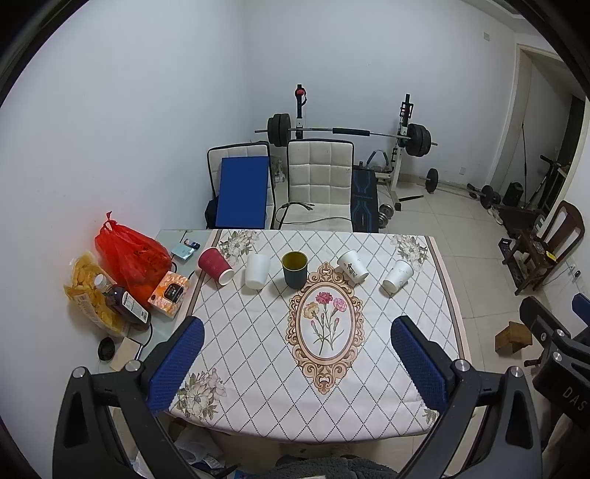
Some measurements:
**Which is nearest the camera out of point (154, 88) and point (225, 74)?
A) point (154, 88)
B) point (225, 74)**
A) point (154, 88)

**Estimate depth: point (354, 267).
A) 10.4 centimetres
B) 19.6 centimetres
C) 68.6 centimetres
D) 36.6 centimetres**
C) 68.6 centimetres

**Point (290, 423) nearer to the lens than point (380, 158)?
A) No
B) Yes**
B) Yes

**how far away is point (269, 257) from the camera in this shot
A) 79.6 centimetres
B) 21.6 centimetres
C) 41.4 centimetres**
A) 79.6 centimetres

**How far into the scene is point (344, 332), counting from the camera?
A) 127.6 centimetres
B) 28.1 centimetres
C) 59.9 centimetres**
C) 59.9 centimetres

